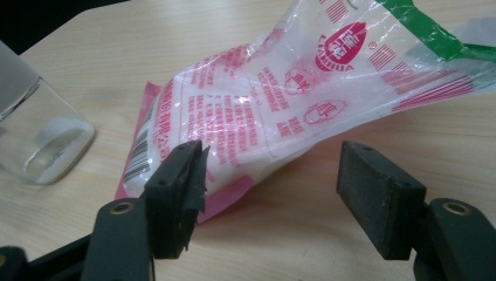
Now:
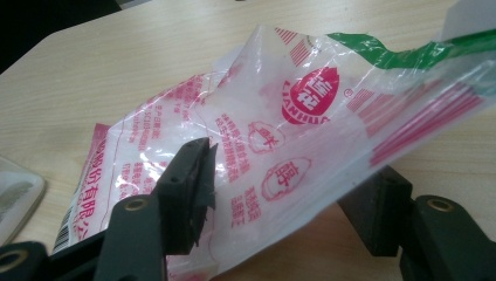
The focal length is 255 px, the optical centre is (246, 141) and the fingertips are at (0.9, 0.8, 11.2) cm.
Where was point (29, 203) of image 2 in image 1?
[82, 145]
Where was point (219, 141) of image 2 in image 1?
[260, 89]
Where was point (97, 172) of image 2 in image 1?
[168, 104]
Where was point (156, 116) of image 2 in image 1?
[210, 71]
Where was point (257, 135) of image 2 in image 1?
[292, 81]
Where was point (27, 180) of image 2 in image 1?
[79, 127]
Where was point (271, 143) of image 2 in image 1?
[303, 87]
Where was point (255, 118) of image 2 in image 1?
[291, 68]
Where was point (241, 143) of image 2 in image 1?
[279, 89]
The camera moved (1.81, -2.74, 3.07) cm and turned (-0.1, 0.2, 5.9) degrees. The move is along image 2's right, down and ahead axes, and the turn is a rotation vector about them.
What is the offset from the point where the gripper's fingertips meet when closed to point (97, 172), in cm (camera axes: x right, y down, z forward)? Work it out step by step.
Match in image 1: (168, 104)
Lens distortion: small
Without the rotation = (168, 104) rotated by (0.1, -0.2, -5.9) degrees = (164, 112)
Disparity in x = 164 - 97 = 67 px
Pixels from centre = 164 - 246 = -82 px
Depth = (focal length · move right - pixels from centre · move ahead) / disparity = (255 · 1.81 - (-82) · 3.07) / 67 = (461.55 - (-251.74)) / 67 = 713.29 / 67 = 10.6 cm
Right of the camera = (x - centre x) · depth / focal length = (97 - 246) · 10.6 / 255 = -6.2 cm
Down from the camera = (y - centre y) · depth / focal length = (172 - 141) · 10.6 / 255 = 1.3 cm
From the fingertips = (right, down, depth) - fingertips = (-6.2, 1.3, 10.6) - (0.9, 0.8, 11.2) = (-7.1, 0.5, -0.6) cm
Between the fingers? no
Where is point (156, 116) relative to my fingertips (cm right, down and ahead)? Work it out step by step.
Match in image 1: (210, 71)
Lens distortion: small
Without the rotation = (210, 71) rotated by (0.1, -0.2, -5.9) degrees = (202, 75)
Disparity in x = 202 - 156 = 46 px
Pixels from centre = 202 - 246 = -44 px
Depth = (focal length · move right - pixels from centre · move ahead) / disparity = (255 · 1.81 - (-44) · 3.07) / 46 = (461.55 - (-135.08)) / 46 = 596.63 / 46 = 13.0 cm
Right of the camera = (x - centre x) · depth / focal length = (156 - 246) · 13.0 / 255 = -4.6 cm
Down from the camera = (y - centre y) · depth / focal length = (116 - 141) · 13.0 / 255 = -1.3 cm
From the fingertips = (right, down, depth) - fingertips = (-4.6, -1.3, 13.0) - (0.9, 0.8, 11.2) = (-5.5, -2.1, 1.8) cm
Between the fingers? no
